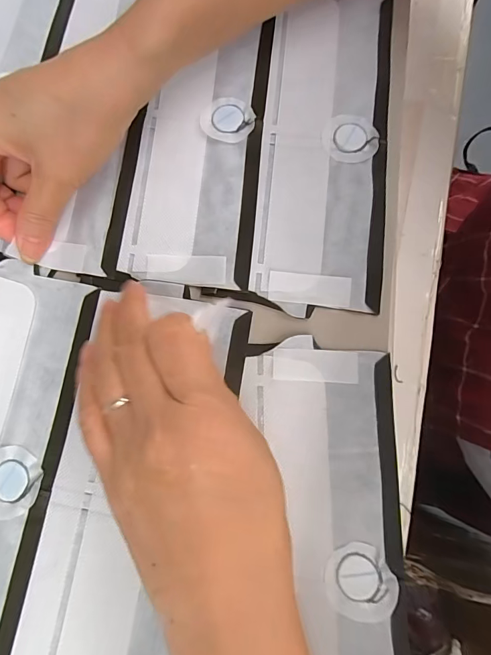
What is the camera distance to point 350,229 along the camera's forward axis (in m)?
0.251

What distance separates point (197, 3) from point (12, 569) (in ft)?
1.032

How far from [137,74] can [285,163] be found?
0.111m

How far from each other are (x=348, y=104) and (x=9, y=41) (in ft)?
0.797

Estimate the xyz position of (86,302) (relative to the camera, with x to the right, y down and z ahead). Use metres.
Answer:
(-0.100, -0.018, 0.232)

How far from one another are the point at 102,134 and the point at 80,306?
102mm

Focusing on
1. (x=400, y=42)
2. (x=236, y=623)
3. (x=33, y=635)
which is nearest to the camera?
(x=236, y=623)

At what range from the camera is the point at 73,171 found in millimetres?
194

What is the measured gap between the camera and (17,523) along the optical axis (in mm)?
217

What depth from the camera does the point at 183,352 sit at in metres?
0.166

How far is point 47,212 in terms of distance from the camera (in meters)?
0.209

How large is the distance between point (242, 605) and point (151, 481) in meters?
0.054

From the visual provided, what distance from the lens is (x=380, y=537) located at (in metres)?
0.235

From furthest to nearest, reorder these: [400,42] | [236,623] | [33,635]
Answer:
1. [400,42]
2. [33,635]
3. [236,623]

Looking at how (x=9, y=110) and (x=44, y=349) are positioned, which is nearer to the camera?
(x=9, y=110)

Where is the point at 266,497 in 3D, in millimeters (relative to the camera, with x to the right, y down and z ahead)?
(7, 65, 166)

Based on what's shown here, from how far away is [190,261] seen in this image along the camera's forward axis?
242 millimetres

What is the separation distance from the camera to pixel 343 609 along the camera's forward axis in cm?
23.0

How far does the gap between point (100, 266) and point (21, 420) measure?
10.1 centimetres

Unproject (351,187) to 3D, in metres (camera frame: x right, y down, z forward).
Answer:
(0.068, -0.094, 0.253)

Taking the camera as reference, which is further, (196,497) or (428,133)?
(428,133)

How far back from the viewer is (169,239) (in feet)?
0.796
